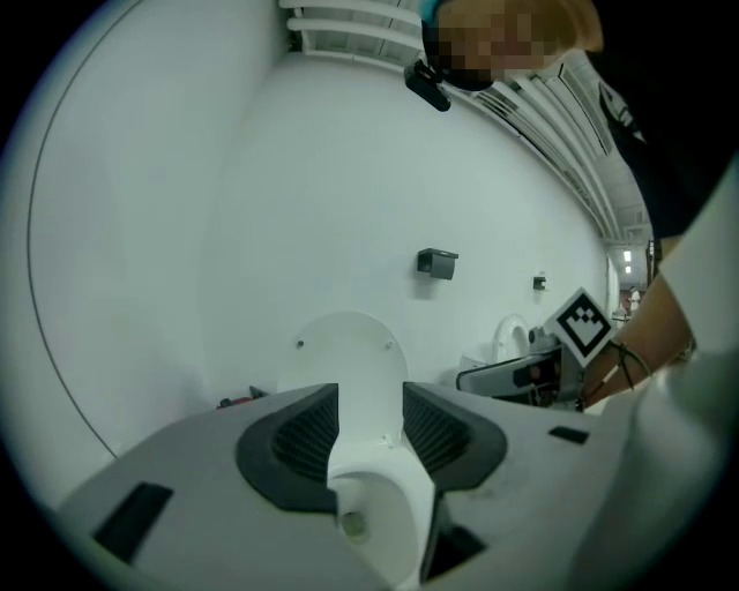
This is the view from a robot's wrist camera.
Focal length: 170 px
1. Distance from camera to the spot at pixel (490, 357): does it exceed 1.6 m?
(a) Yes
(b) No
(b) No
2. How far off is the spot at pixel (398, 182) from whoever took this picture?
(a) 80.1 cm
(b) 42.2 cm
(a) 80.1 cm
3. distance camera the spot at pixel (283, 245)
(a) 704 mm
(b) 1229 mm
(a) 704 mm
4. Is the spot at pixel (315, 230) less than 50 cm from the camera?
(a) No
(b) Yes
(a) No
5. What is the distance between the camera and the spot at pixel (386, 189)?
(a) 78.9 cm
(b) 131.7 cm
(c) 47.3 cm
(a) 78.9 cm
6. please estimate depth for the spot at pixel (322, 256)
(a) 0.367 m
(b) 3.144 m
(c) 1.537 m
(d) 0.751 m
(d) 0.751 m
